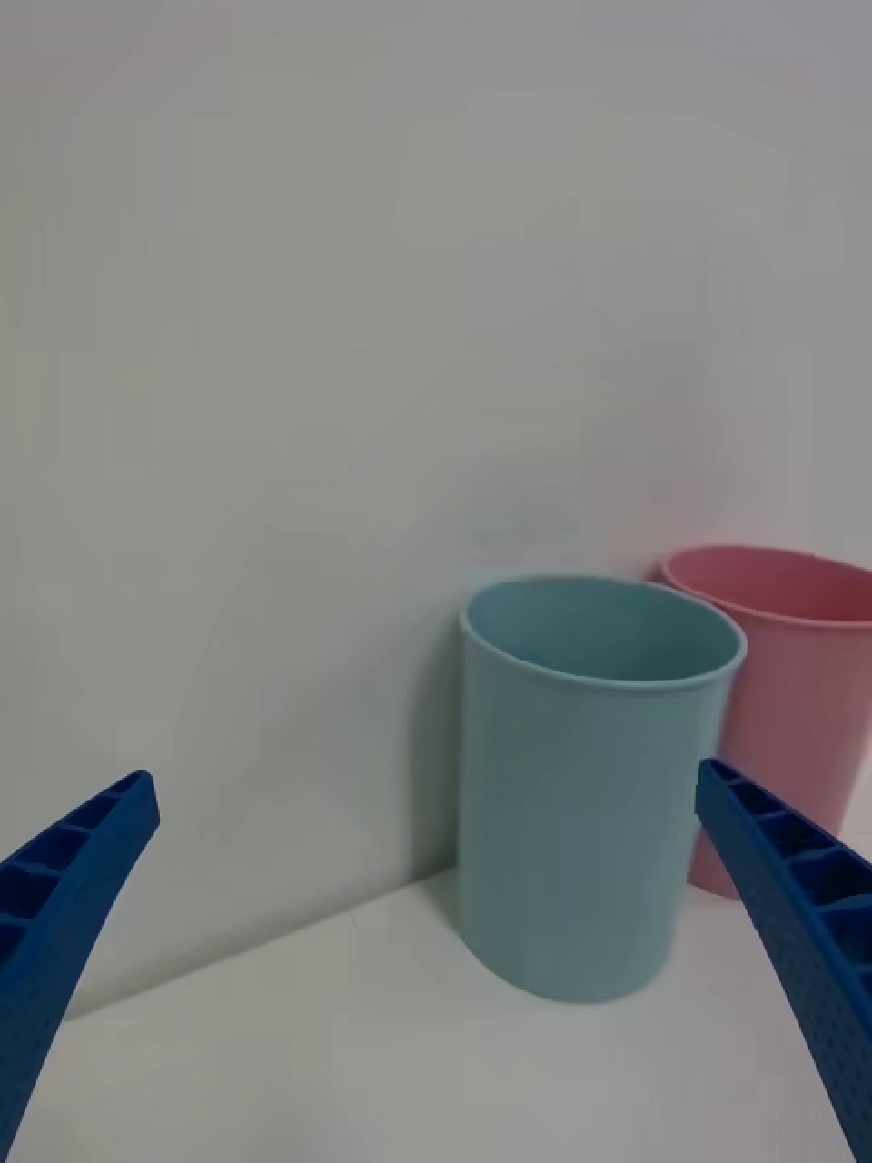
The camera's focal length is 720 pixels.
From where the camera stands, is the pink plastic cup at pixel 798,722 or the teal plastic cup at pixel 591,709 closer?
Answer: the teal plastic cup
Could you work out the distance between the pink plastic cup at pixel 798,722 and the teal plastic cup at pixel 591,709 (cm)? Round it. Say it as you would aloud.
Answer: nineteen centimetres
